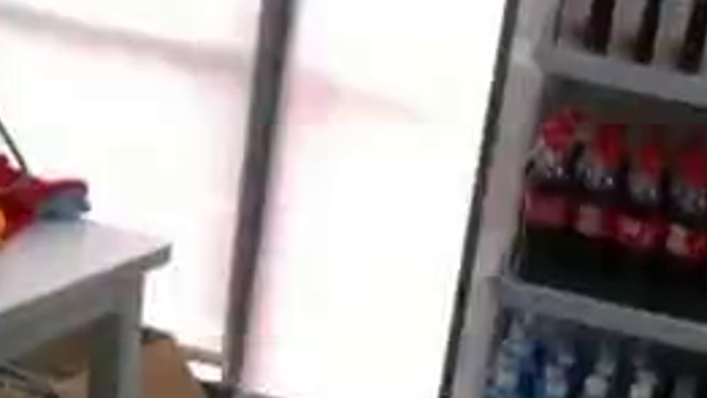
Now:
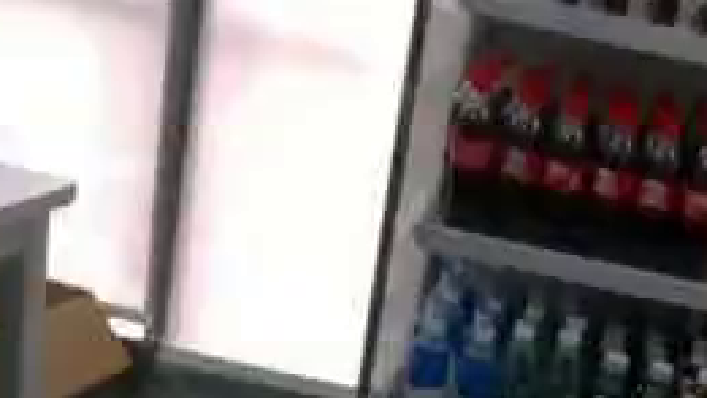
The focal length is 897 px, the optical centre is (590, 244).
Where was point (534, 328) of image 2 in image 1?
[606, 384]
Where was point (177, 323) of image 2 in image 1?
[253, 368]
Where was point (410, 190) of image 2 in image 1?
[485, 245]
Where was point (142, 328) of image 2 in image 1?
[219, 372]
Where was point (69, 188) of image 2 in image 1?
[164, 249]
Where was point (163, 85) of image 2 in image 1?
[246, 138]
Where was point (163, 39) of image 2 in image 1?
[247, 97]
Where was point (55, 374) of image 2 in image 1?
out of view
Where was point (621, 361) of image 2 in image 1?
out of view
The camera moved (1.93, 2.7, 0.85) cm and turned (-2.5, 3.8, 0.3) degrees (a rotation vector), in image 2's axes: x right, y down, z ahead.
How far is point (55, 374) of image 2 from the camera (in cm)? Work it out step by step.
Same point in image 1: out of view, so can't triangulate
Estimated depth ≈ 179.8 cm
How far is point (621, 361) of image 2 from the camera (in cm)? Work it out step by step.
Same point in image 1: out of view, so can't triangulate
Estimated depth ≈ 140.3 cm
